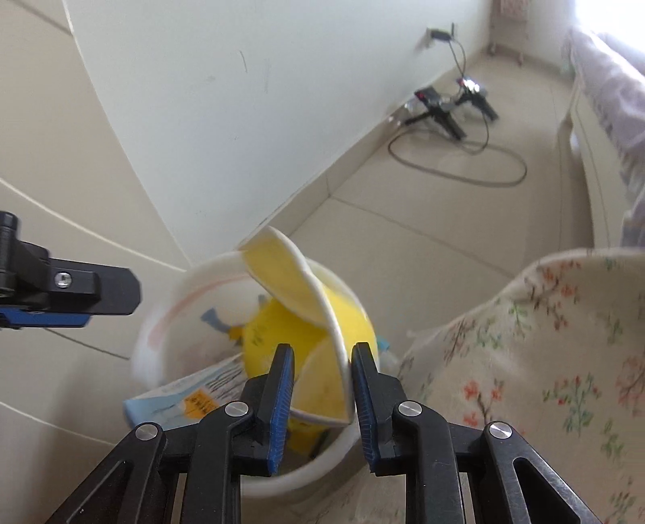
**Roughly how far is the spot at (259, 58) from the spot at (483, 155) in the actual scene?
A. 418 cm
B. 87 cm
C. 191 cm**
B

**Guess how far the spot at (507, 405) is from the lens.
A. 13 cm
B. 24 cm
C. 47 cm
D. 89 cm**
A

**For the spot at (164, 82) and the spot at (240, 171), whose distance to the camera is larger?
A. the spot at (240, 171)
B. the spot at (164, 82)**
A

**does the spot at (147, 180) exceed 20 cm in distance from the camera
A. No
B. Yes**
B

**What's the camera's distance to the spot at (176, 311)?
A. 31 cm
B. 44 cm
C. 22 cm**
C

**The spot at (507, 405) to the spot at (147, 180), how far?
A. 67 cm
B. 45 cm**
B

